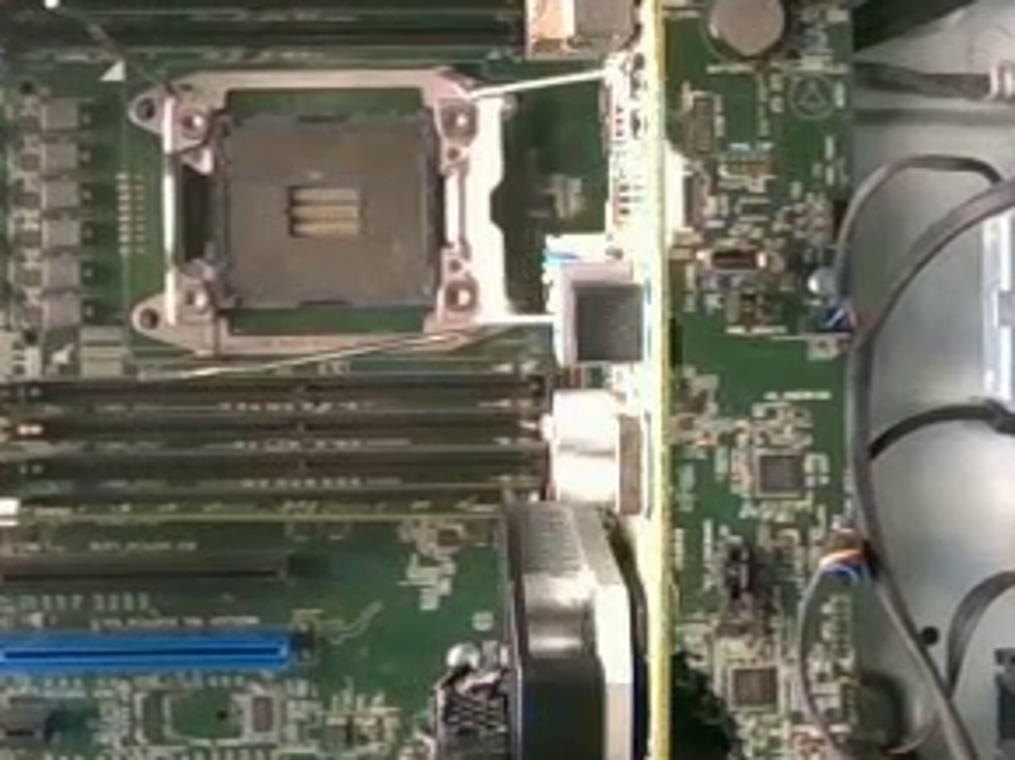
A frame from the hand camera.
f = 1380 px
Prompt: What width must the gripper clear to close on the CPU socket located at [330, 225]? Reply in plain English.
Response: Maybe 0.087 meters.

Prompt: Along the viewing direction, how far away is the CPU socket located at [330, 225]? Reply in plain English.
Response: 0.369 meters from the camera.

